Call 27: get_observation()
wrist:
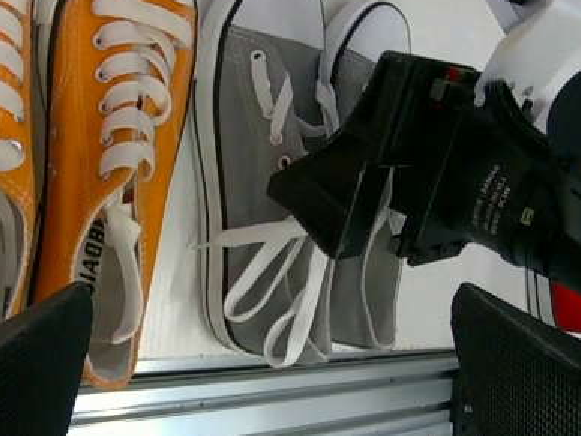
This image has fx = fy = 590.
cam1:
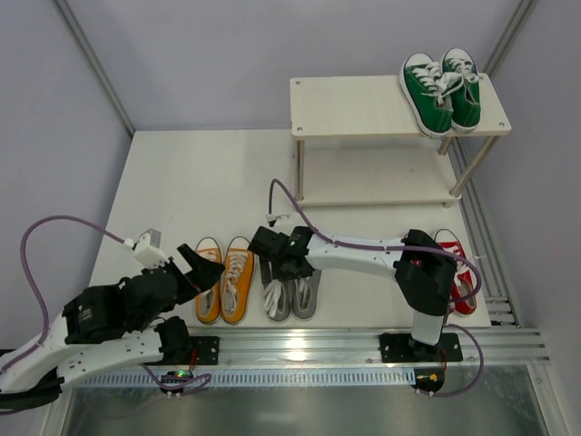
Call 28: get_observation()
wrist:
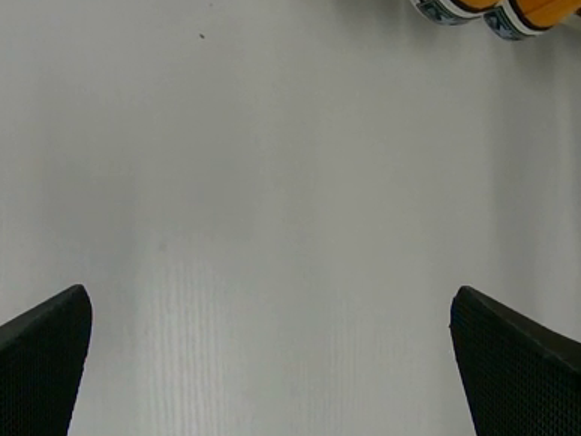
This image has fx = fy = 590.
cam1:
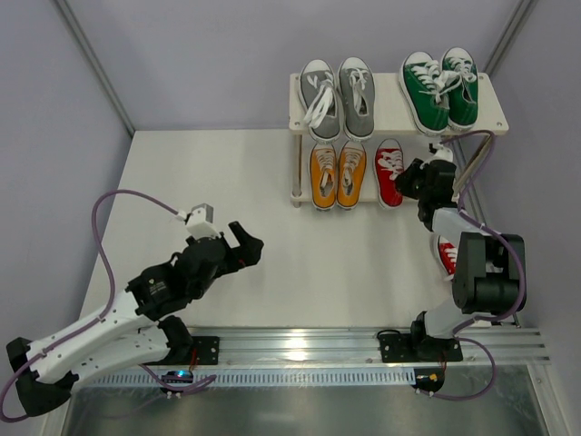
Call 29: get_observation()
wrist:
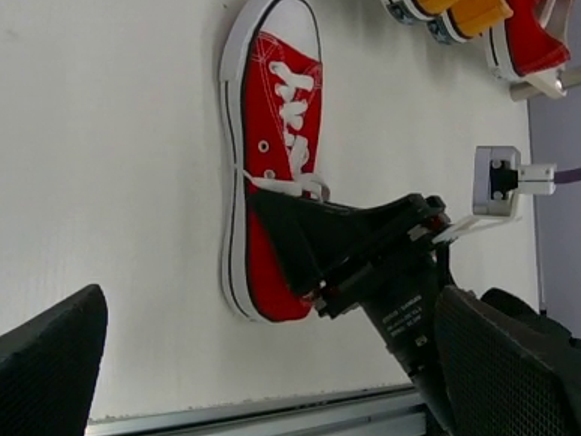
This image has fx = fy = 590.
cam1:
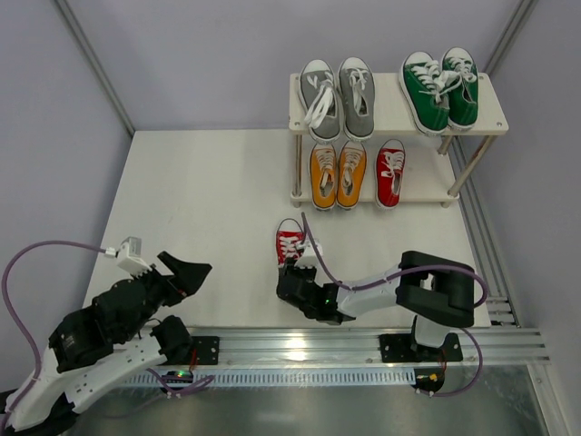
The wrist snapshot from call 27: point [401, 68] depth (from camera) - 9.9 inches
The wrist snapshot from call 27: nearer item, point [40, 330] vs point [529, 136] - point [40, 330]
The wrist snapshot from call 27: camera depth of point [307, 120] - 14.3 inches
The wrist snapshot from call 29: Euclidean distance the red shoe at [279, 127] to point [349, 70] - 6.7 inches
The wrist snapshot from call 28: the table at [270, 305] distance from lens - 14.3 inches
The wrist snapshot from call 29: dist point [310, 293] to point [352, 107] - 9.1 inches
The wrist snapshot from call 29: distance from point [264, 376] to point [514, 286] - 17.8 inches
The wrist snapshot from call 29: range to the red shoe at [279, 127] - 16.3 inches
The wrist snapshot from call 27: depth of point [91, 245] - 12.0 inches
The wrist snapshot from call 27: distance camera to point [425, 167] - 10.8 inches
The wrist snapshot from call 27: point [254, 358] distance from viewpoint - 16.1 inches
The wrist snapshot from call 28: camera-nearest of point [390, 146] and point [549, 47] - point [390, 146]
